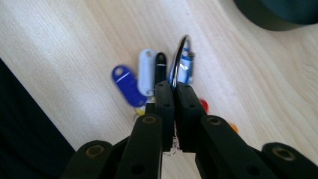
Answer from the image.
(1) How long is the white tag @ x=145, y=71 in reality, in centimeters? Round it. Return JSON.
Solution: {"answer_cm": 5}
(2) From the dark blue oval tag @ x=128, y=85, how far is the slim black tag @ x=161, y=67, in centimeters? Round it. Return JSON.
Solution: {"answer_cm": 4}
